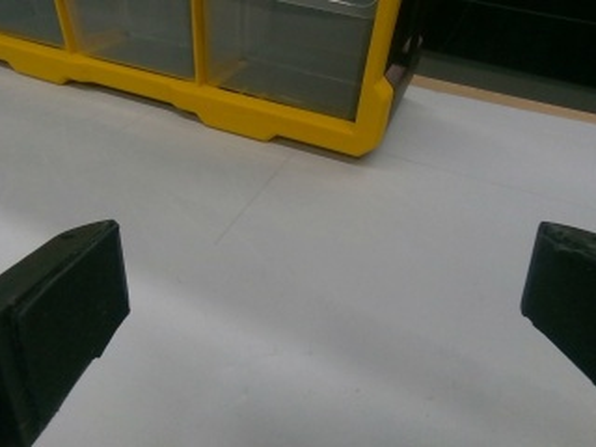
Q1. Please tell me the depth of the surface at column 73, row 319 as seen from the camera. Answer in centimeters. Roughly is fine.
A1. About 7 centimeters

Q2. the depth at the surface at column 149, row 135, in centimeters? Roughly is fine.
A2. About 29 centimeters

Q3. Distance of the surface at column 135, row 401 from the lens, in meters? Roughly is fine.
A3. About 0.14 meters

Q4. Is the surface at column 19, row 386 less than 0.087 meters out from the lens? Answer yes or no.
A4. Yes

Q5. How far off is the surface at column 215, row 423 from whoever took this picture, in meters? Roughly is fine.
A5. About 0.14 meters

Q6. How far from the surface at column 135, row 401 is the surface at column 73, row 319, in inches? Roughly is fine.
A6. About 3 inches

